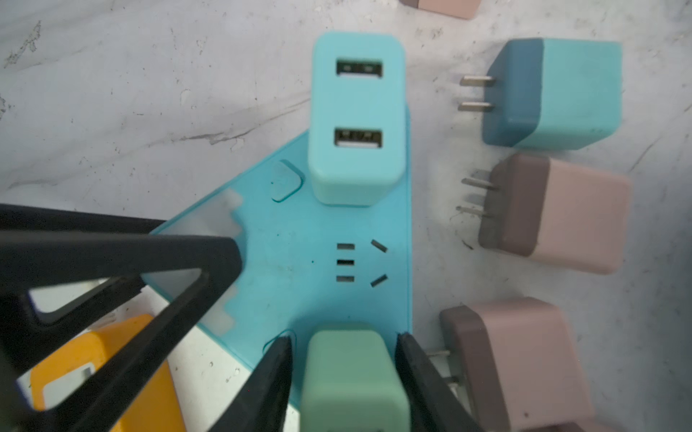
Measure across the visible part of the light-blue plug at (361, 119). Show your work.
True size ~ 2.4 cm
Edge pixels: (310, 117), (405, 121)
Apparent size = sqrt((405 - 310)**2 + (121 - 117)**2) = 95 px
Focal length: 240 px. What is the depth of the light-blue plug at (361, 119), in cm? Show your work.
Depth = focal length * true size / apparent size = 240 * 2.4 / 95 = 6.1 cm
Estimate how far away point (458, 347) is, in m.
0.102
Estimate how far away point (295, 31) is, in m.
0.161
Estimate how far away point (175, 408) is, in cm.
14.3
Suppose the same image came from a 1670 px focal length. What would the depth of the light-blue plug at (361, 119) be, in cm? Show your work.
Depth = focal length * true size / apparent size = 1670 * 2.4 / 95 = 42.2 cm
